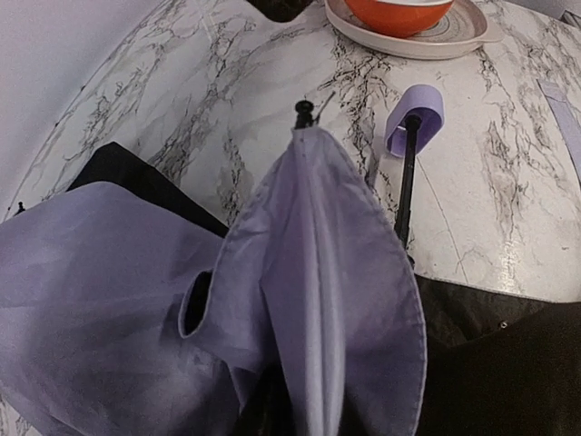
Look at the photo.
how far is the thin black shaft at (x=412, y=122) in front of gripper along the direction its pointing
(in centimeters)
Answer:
12.2 centimeters
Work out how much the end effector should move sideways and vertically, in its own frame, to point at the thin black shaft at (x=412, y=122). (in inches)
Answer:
right: 2.8 inches; up: 2.8 inches
